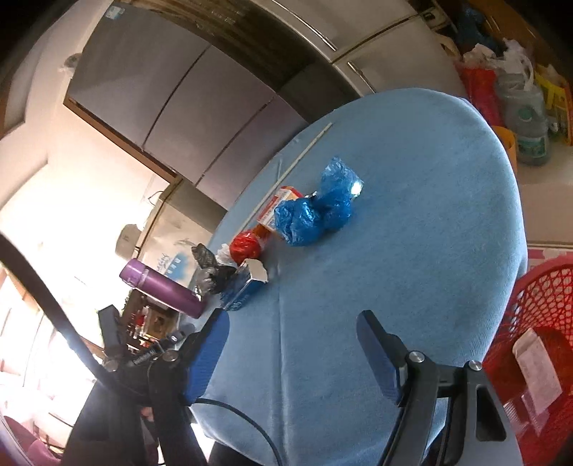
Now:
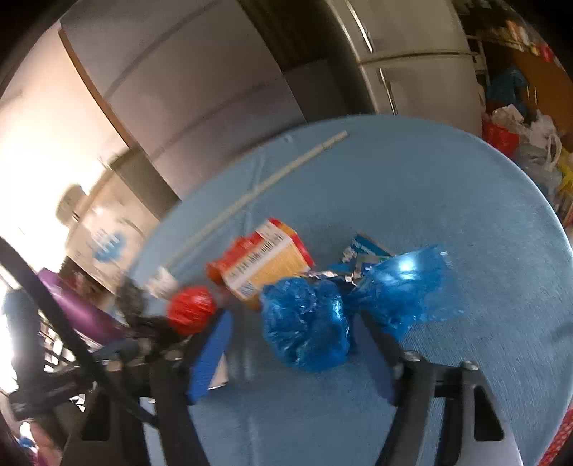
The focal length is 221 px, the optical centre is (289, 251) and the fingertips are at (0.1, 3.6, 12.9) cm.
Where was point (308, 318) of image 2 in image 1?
[291, 210]
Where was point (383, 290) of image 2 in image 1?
[330, 190]
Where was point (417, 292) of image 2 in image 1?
[347, 184]
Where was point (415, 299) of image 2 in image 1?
[347, 189]
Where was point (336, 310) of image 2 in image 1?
[304, 204]
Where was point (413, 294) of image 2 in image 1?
[345, 186]
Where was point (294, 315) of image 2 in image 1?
[284, 209]
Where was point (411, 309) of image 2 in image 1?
[346, 194]
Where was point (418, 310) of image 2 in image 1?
[347, 195]
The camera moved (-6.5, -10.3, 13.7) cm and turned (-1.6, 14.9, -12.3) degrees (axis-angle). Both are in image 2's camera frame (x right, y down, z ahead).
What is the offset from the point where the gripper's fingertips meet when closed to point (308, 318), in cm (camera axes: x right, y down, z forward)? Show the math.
In image 1: (291, 210)
Lens distortion: small
Without the rotation = (291, 210) rotated by (1.6, -14.9, 12.3) degrees = (242, 198)
Parallax in y = 198 - 318 = -120 px
Pixels from centre = 198 - 251 = -53 px
Depth = (focal length * move down - pixels from centre * move ahead) / parallax = (221 * (-10.3) - (-53) * 13.7) / (-120) = (-2276.3 - (-726.1)) / (-120) = -1550.2 / (-120) = 12.9 cm
Right of the camera = (x - centre x) * depth / focal length = (308 - 289) * 12.9 / 221 = 1.1 cm
Down from the camera = (y - centre y) * depth / focal length = (318 - 251) * 12.9 / 221 = 3.9 cm
Offset = (right, down, depth) - fingertips = (1.1, 3.9, 12.9) - (0.1, 3.6, 12.9) = (1.0, 0.3, 0.0) cm
Would the fingertips close on that exact spot? yes
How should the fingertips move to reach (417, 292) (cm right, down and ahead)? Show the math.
In image 1: (347, 184)
Lens distortion: too large to triangulate
Estimated depth: about 11.7 cm
Right of the camera: about 7.8 cm
Down from the camera: about 2.5 cm
Offset = (right, down, depth) - fingertips = (7.8, 2.5, 11.7) - (0.1, 3.6, 12.9) = (7.7, -1.1, -1.2) cm
Would the fingertips close on that exact spot? no
